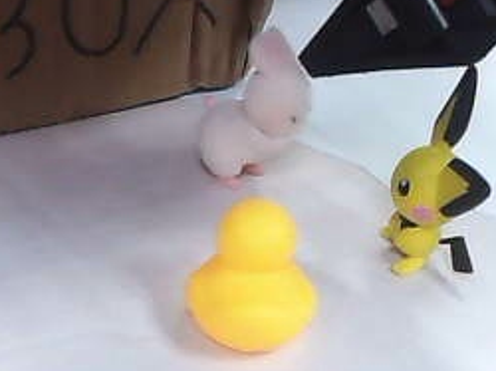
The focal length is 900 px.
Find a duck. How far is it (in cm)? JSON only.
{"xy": [250, 298], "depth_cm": 29.6}
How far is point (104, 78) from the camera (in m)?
0.41
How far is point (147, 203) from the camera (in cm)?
38.0
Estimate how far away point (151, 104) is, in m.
0.45
